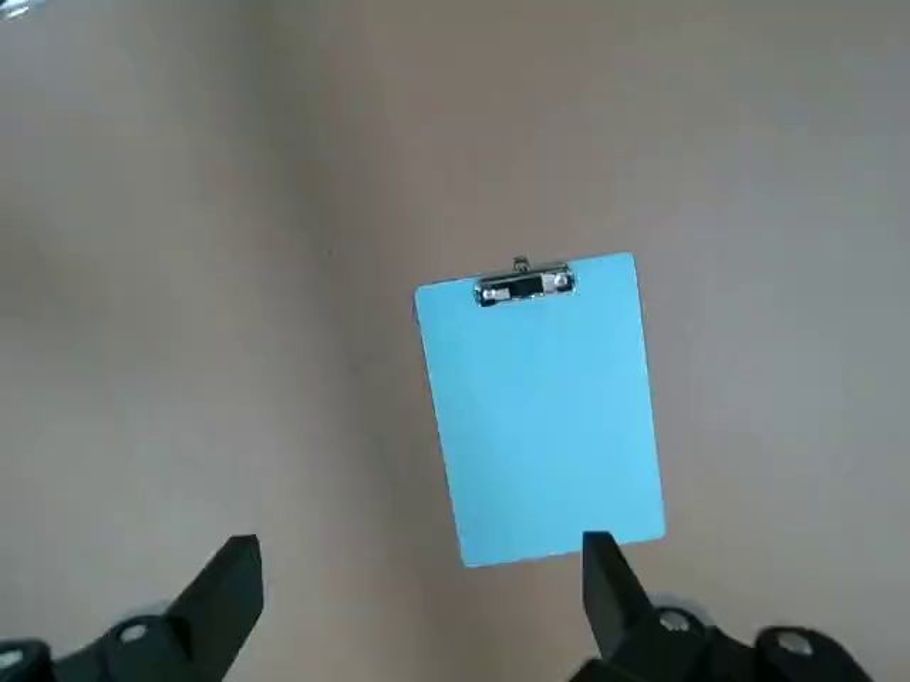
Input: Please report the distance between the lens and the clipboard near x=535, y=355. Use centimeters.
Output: 56.0 centimeters.
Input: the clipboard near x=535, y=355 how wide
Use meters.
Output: 0.221 meters.
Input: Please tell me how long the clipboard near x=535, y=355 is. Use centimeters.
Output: 31.7 centimeters.
